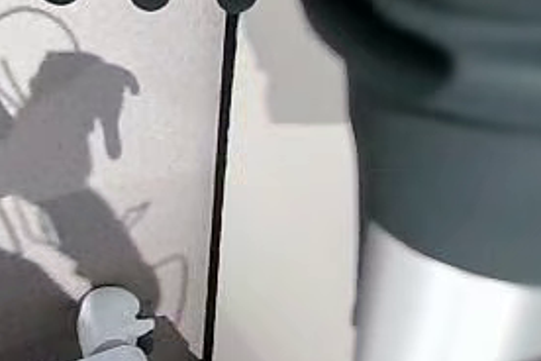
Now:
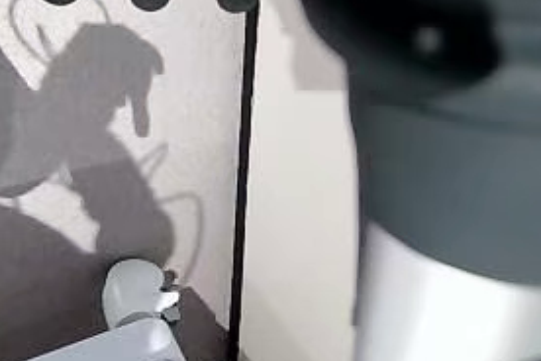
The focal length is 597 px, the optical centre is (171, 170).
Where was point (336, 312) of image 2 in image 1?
[307, 339]
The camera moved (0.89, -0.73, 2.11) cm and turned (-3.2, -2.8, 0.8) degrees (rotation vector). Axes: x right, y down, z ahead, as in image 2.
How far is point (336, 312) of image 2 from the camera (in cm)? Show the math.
Same point in image 1: (307, 339)
Lens distortion: small
With the camera's turn undone = (307, 339) rotated by (3.2, 2.8, -0.8) degrees = (338, 303)
Shift in y = 303 - 312 = -9 px, too small to triangulate
Depth by eye: about 75.0 cm
